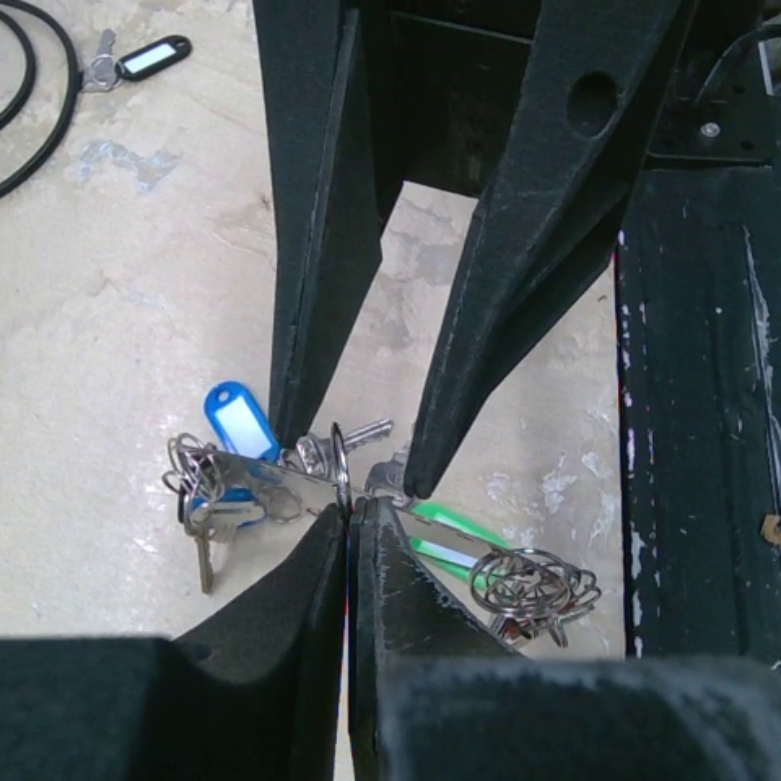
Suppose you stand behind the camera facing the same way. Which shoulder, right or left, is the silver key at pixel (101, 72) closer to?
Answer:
left
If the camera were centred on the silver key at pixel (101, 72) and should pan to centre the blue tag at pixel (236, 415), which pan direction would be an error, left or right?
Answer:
left
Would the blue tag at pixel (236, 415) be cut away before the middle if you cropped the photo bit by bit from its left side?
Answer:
yes
